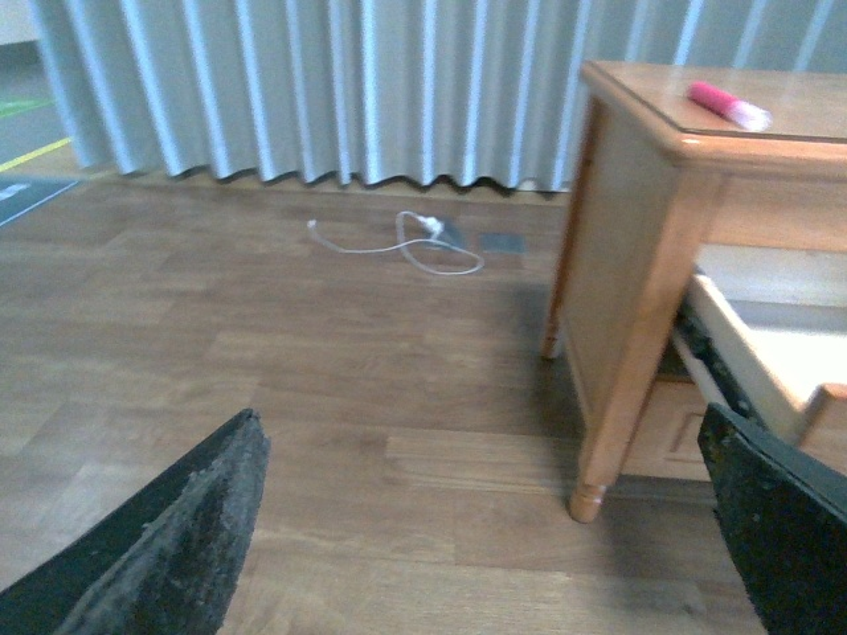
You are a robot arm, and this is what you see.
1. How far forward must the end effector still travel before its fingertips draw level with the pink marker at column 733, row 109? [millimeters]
370
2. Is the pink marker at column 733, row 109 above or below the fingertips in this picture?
above
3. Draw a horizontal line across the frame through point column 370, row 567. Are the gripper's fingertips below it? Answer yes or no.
no
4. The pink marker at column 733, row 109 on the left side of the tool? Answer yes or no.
no
